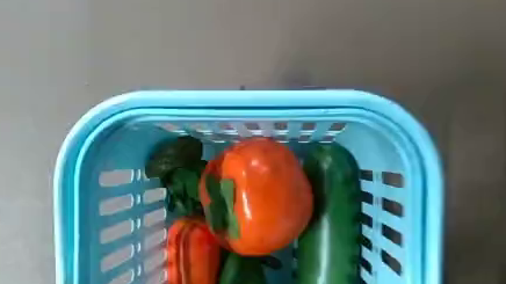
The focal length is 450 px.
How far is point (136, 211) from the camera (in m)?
0.310
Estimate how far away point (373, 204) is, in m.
0.313
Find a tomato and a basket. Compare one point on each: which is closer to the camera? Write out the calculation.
Tomato: at (255, 195), depth ≈ 29.7 cm
Basket: at (79, 219), depth ≈ 23.7 cm
Comparison: 23.7 < 29.7
Closer to the camera: basket
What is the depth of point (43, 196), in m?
0.384
